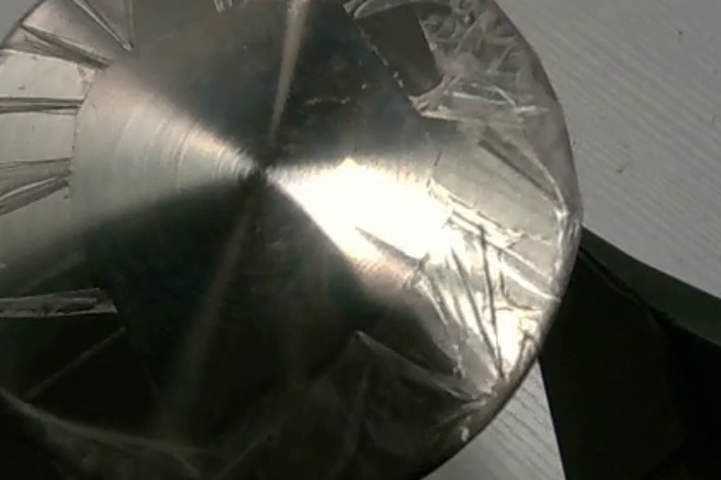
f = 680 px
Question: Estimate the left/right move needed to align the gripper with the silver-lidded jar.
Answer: 0.3 cm to the left

